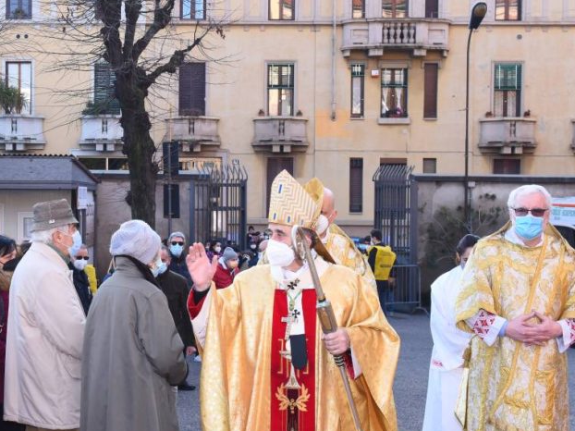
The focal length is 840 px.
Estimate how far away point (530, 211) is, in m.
5.488
